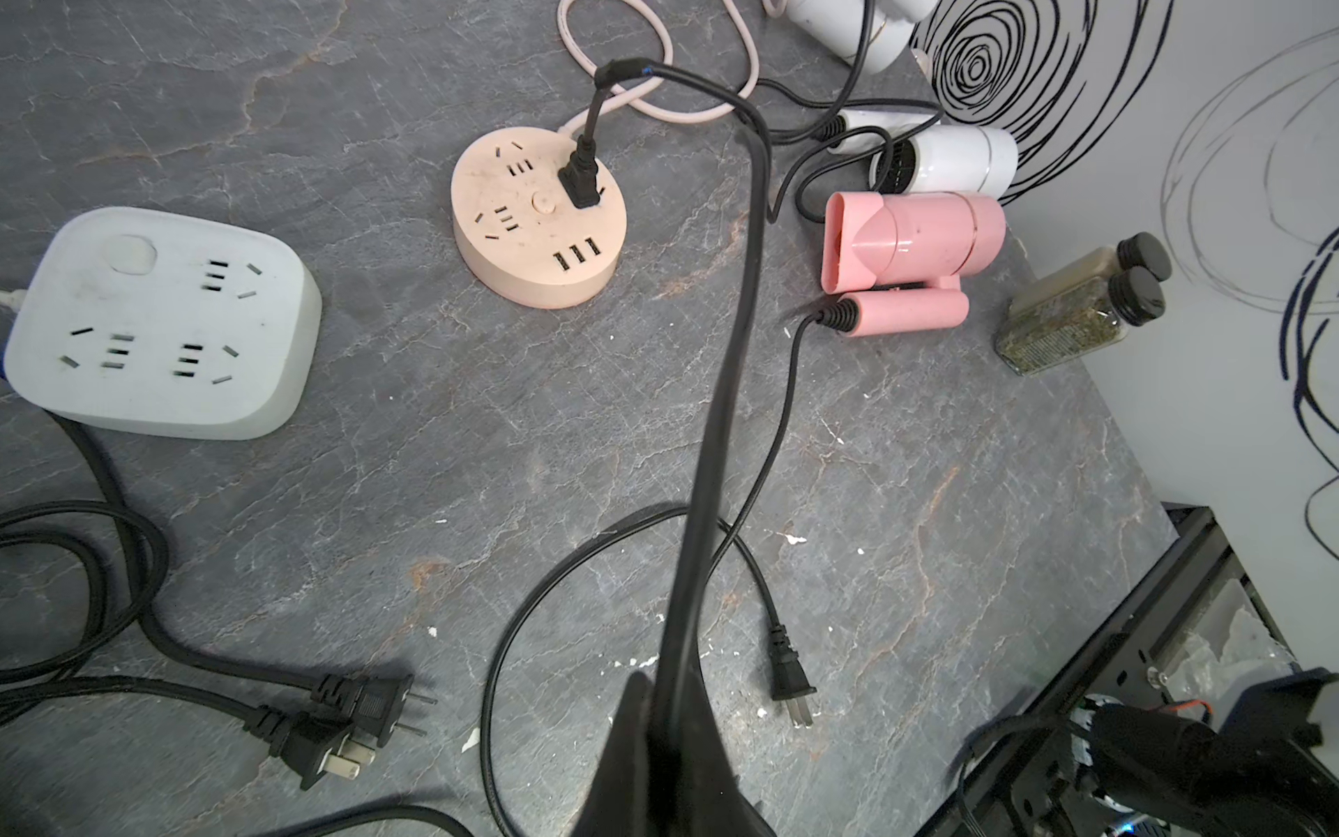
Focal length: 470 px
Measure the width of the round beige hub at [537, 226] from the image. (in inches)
About 4.2 in.

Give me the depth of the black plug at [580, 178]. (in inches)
About 11.4 in.

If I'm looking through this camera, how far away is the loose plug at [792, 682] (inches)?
About 11.0 in.

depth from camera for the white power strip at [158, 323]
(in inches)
About 8.4 in.

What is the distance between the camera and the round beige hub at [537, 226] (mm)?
About 292 mm.

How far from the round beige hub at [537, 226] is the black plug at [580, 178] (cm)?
About 3.9 cm.

